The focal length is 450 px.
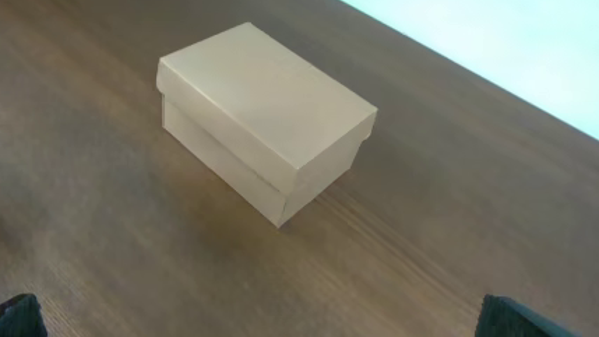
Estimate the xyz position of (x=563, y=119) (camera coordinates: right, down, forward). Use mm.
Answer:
(411, -77, 734)

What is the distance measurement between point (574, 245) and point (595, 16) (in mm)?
316

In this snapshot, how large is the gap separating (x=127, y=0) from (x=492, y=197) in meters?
0.613

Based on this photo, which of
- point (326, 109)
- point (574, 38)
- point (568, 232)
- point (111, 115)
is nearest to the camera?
point (326, 109)

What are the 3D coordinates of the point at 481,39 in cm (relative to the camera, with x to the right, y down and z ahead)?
(29.0, -20.7, 74.0)

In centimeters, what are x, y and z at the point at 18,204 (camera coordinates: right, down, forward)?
(-28.2, 3.7, 43.5)

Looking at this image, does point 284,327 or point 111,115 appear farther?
point 111,115

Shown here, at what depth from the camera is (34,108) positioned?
518mm

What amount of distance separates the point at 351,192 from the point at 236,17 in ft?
1.237

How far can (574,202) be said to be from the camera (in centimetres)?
61.6

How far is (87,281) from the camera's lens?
1.319 ft

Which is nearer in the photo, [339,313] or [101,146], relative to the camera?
[339,313]

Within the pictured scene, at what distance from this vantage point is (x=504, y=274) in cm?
51.4

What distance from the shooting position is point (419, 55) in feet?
2.534

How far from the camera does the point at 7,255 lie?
40.1cm

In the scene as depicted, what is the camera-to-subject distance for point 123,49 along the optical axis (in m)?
0.622

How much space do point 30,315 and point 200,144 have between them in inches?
16.77

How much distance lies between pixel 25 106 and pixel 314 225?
371 millimetres

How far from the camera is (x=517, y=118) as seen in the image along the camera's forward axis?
713 mm

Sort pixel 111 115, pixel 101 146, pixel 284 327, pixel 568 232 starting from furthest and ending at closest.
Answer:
pixel 568 232, pixel 111 115, pixel 101 146, pixel 284 327

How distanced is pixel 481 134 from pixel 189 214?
432 millimetres

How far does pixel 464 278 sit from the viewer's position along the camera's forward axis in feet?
1.632

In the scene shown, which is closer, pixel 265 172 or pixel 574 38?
pixel 265 172
